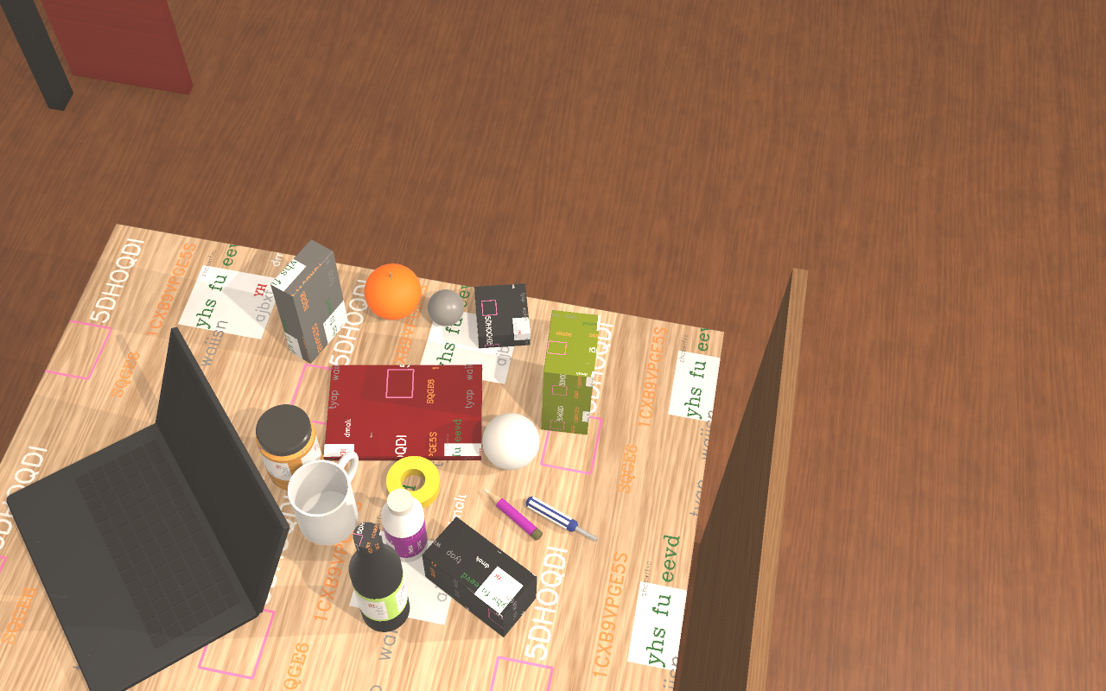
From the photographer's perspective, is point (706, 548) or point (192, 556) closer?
point (192, 556)

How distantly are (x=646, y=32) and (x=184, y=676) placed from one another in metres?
2.18

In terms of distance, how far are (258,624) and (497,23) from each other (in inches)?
80.07

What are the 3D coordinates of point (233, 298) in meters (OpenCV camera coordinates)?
(-0.457, -0.067, 1.749)

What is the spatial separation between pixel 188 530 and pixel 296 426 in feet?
0.65

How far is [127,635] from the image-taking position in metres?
1.47

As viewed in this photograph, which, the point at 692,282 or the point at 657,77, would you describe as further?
the point at 657,77

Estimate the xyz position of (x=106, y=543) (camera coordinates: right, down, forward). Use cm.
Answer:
(-56.0, 24.9, 153.4)

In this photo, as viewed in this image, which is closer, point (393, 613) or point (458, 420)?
point (393, 613)

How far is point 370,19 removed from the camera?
10.309ft

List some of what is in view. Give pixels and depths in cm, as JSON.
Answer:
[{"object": "ball", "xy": [445, 307], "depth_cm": 169.4}, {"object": "book", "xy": [404, 412], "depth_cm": 164.7}]

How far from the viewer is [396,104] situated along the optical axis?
2991mm

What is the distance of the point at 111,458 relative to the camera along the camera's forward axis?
159.7 cm

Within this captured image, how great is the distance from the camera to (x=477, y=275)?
2.73 metres

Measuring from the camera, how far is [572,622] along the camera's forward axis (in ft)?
4.96

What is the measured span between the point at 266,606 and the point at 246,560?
0.07 metres

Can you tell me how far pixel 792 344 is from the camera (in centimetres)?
154.4

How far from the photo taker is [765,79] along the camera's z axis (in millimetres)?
3070
